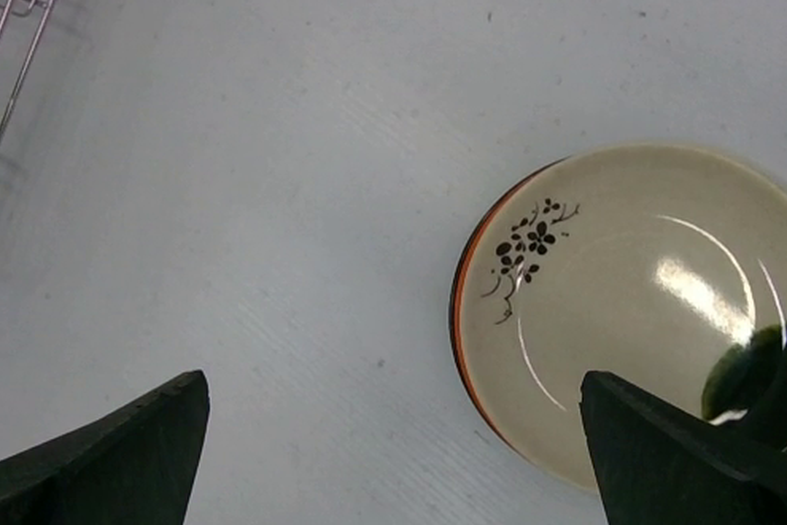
**Current distance from fingertips to the cream plate at column 654, row 263, in millimetres? Leave out the unit.**
182

